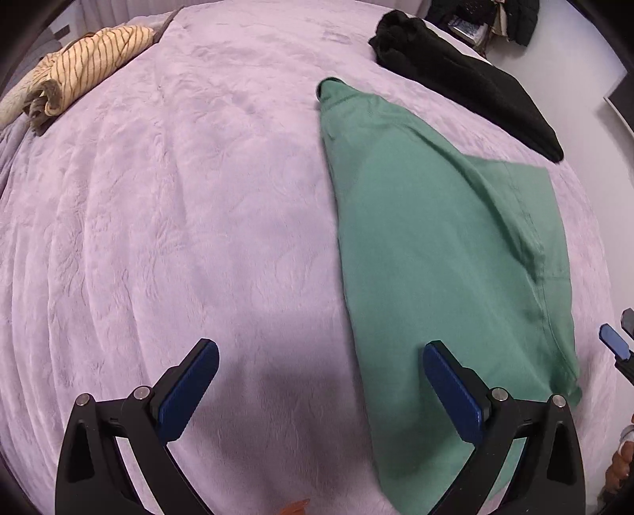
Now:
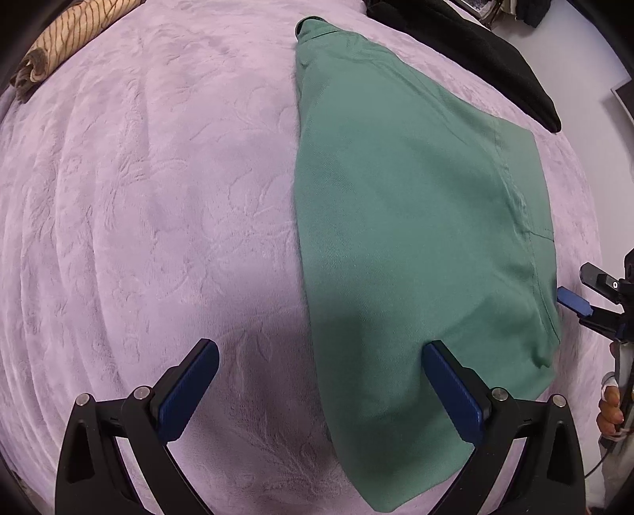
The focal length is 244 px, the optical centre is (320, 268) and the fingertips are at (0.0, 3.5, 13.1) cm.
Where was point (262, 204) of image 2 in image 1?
[308, 281]
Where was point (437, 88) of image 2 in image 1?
[455, 146]
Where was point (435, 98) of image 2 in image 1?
[455, 156]
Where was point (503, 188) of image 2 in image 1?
[518, 235]
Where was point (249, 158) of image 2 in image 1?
[291, 234]
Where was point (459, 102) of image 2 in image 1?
[473, 157]
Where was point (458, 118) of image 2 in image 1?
[476, 173]
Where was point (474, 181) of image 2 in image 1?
[491, 231]
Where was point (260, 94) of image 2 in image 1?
[293, 163]
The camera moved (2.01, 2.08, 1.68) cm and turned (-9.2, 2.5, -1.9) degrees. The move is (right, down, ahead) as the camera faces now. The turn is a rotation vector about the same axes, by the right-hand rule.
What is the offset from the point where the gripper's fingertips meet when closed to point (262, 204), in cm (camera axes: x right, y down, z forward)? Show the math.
In image 1: (308, 281)
Lens distortion: too large to triangulate
Estimated depth ≈ 13.8 cm
Right of the camera ≈ -3.4 cm
Down from the camera ≈ -3.8 cm
Offset = (right, down, depth) - fingertips = (-3.4, -3.8, 13.8) - (0.0, 3.5, 13.1) = (-3.4, -7.3, 0.7) cm
Between the fingers? no
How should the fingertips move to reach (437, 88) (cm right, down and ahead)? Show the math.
In image 1: (455, 146)
Lens distortion: too large to triangulate
Estimated depth ≈ 16.4 cm
Right of the camera ≈ 11.1 cm
Down from the camera ≈ -17.1 cm
Offset = (right, down, depth) - fingertips = (11.1, -17.1, 16.4) - (0.0, 3.5, 13.1) = (11.1, -20.6, 3.3) cm
Between the fingers? no
